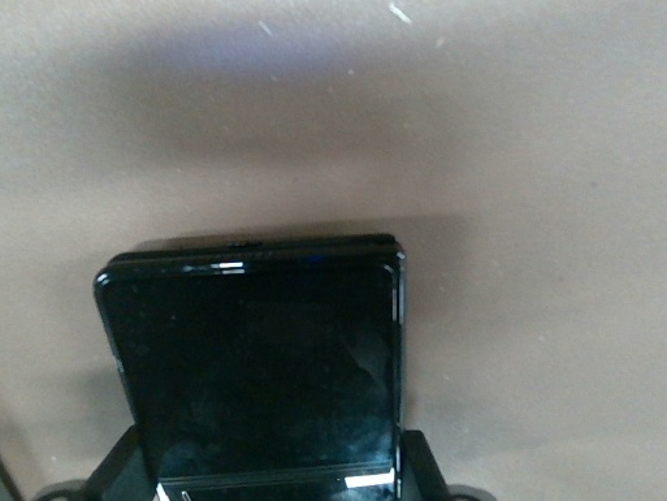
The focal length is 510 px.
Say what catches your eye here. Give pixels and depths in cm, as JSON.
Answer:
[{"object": "phone", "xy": [259, 380], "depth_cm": 12.3}]

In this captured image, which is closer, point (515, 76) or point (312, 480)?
point (515, 76)

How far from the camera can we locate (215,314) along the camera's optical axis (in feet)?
0.379

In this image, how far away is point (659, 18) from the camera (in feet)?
0.354

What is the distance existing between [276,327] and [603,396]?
0.099 meters

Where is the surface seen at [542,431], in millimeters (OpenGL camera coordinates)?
(63, -54, -151)

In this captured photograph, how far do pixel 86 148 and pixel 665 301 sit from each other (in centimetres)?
15.1

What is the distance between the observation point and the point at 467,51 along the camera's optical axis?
11.0cm

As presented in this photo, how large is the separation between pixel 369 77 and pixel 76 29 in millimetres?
64

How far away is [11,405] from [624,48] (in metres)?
0.186

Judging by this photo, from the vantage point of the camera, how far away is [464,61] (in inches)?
4.35

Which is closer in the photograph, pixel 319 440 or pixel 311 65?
pixel 311 65

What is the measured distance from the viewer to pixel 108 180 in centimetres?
11.9

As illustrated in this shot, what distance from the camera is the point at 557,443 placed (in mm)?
153

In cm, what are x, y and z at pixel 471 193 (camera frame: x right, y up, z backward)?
(3.3, 1.4, -12.2)

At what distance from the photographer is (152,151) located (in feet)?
0.383

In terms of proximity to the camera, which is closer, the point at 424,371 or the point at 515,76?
the point at 515,76

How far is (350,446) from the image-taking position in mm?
132
